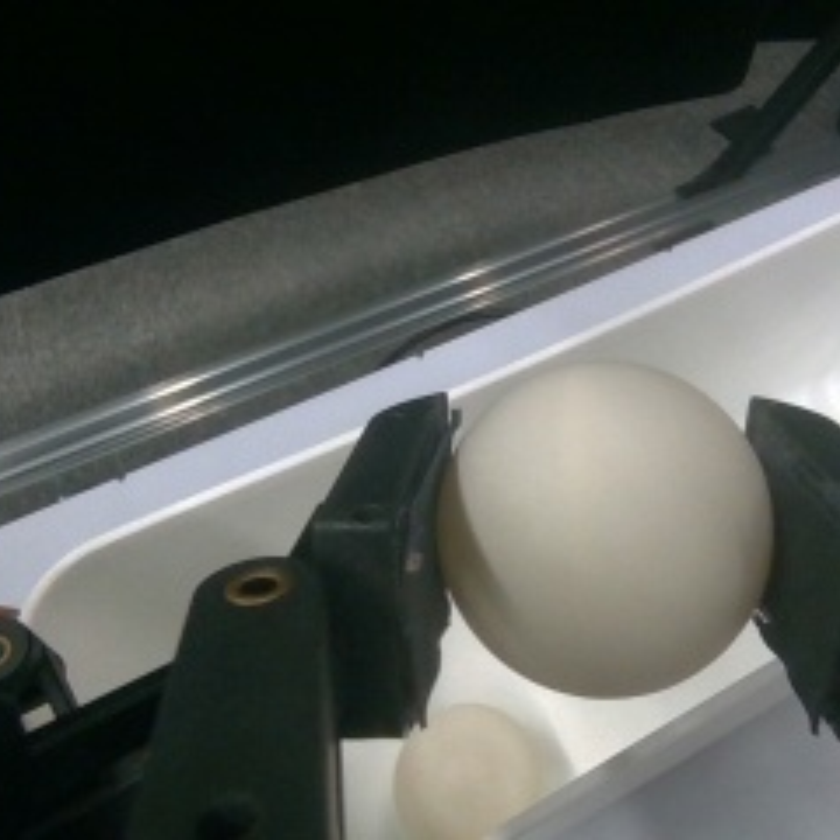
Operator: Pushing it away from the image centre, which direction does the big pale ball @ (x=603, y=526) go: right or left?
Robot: Right
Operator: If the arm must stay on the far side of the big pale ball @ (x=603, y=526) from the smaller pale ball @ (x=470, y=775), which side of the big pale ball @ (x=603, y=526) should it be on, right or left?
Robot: Right
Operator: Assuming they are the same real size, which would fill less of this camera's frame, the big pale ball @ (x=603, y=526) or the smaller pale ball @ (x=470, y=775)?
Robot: The smaller pale ball
